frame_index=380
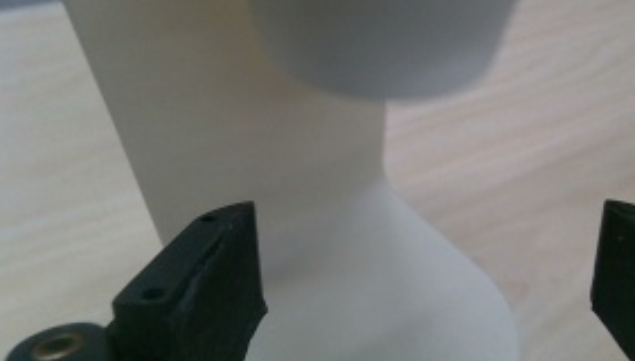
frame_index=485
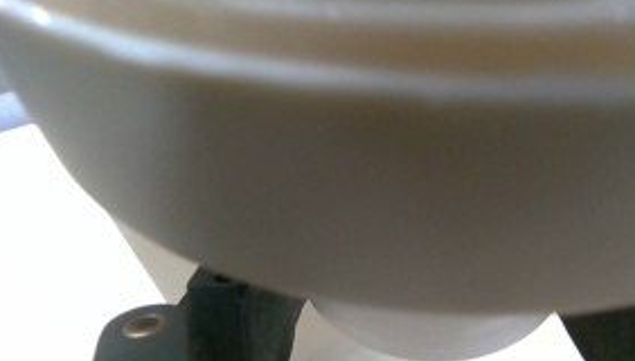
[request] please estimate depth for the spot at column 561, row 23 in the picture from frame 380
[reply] 14.8 inches from the camera.
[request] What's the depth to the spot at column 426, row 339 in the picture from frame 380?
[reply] Its depth is about 7.1 inches.
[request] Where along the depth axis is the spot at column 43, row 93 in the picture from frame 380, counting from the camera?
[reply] Around 12.5 inches.
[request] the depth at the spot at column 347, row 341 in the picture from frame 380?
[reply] Depth: 7.2 inches.
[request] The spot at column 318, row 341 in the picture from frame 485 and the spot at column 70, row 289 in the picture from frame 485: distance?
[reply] Estimated: 5.7 inches.
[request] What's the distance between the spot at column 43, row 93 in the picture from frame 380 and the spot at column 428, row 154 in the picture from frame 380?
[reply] Close to 9.2 inches.
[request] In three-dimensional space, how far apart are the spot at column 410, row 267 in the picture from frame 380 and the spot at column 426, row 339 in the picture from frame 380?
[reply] Close to 1.3 inches.
